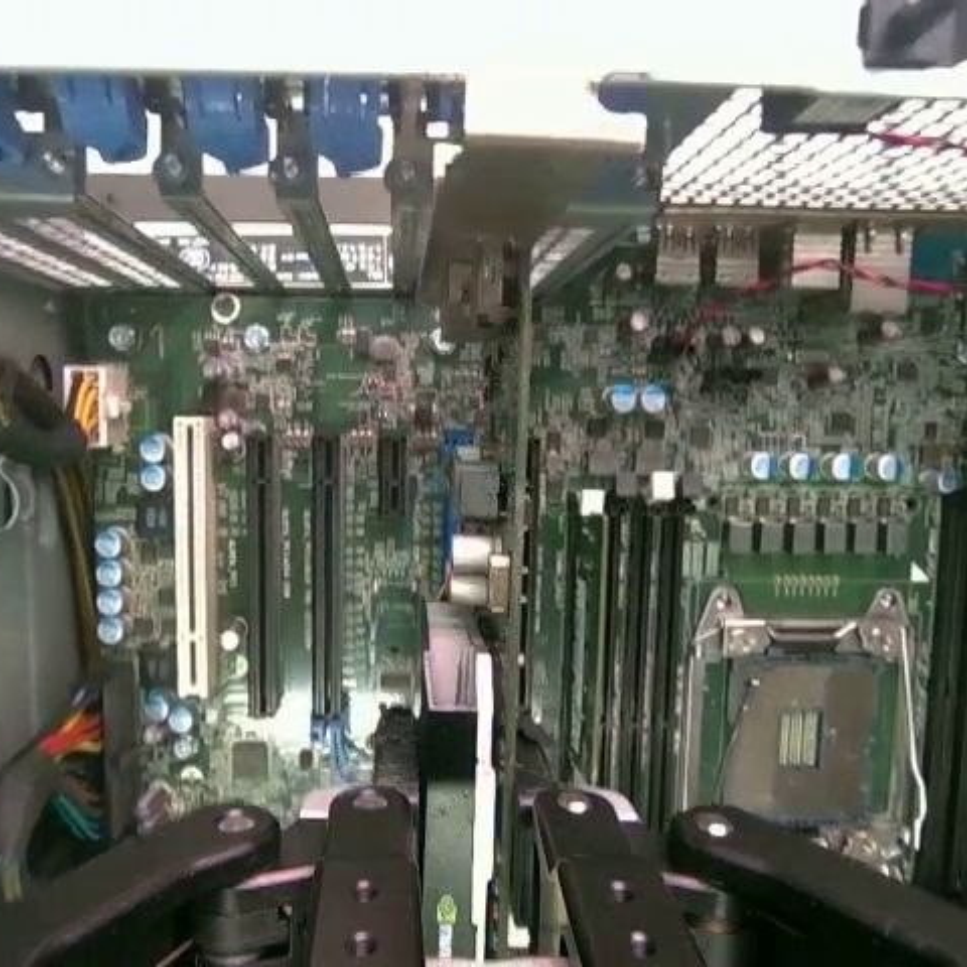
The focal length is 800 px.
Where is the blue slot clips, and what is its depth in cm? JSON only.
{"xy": [99, 121], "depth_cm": 12.6}
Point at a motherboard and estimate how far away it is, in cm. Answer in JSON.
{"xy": [321, 524], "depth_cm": 24.8}
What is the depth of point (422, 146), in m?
0.137
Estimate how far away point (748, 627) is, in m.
0.257
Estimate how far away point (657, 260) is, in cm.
23.3
